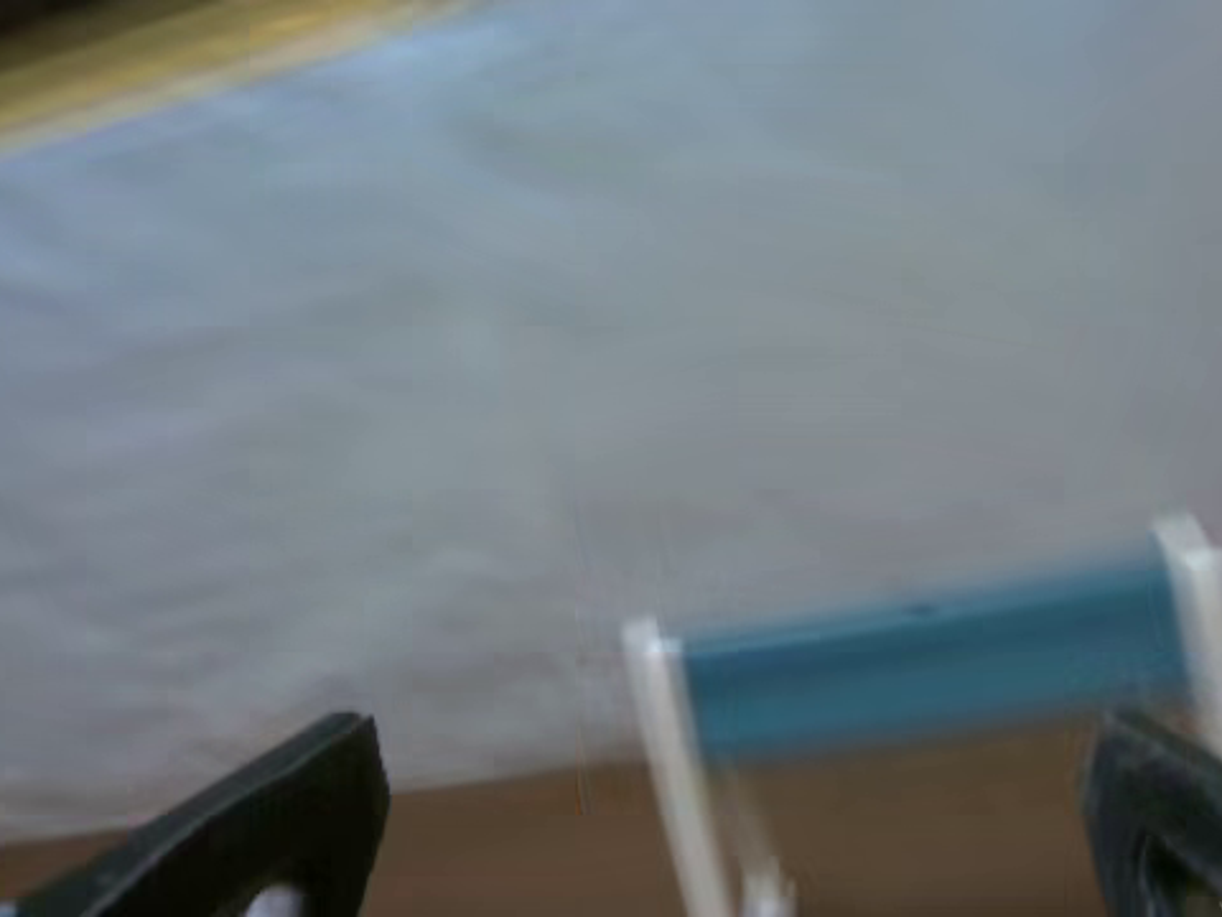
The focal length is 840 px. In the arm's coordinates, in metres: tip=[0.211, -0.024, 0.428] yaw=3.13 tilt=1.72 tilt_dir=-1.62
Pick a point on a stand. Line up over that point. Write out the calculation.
Stand: at (943, 661)
Going straight down, the gripper lands: below the image
Error right in the image: about 0.065 m
Error up in the image: about 0.290 m
Image right, in the arm's axes = (cos(yaw), sin(yaw)) = (cos(3.13), sin(3.13)) = (-1.000, 0.012)
Image up, in the arm's axes = (-sin(yaw), cos(yaw)) = (-0.012, -1.000)
Move = error right * image right + error up * image up = 0.065 * (-1.000, 0.012) + 0.290 * (-0.012, -1.000) = (-0.068, -0.289) m
Target = tip + move = (0.211, -0.024) + (-0.068, -0.289) = (0.143, -0.313) m
Distance to move = sqrt((-0.068)^2 + (-0.289)^2) = 0.297 m
Already lined up (within 0.02 m)? 0.297 >= 0.02, so no
